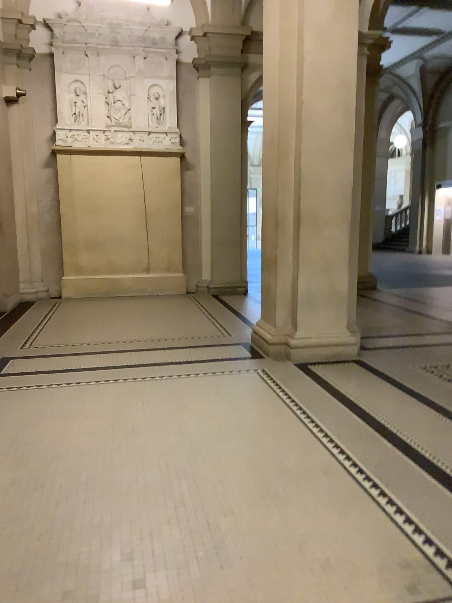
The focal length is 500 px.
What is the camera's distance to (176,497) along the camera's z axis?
256 centimetres

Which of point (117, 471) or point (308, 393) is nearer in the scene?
point (117, 471)

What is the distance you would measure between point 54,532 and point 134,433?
1066 millimetres

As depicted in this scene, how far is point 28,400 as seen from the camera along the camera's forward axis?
3.93 m

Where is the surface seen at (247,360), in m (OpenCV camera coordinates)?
(0.20, 0.60, 4.97)

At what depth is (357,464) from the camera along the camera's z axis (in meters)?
2.88

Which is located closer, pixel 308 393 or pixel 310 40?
pixel 308 393

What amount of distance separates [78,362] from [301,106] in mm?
3219

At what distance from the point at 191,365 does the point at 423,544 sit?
9.73 ft

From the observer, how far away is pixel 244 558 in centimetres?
210

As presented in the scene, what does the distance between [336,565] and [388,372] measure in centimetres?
279

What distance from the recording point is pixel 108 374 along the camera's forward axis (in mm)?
4551

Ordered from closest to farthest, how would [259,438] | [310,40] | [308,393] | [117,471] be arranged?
[117,471], [259,438], [308,393], [310,40]

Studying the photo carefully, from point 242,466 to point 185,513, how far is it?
0.54 meters

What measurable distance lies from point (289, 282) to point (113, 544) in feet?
10.4

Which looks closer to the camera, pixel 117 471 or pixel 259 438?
pixel 117 471

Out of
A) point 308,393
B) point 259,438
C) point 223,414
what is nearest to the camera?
point 259,438

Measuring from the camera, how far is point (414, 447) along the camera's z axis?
3.08 meters

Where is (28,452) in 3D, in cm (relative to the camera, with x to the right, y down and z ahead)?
(-121, 93, 305)

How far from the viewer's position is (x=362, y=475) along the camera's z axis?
274 centimetres

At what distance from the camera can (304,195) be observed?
4832 mm

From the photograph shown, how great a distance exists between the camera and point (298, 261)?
4.95 m

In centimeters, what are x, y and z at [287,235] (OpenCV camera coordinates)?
(57, -61, 474)
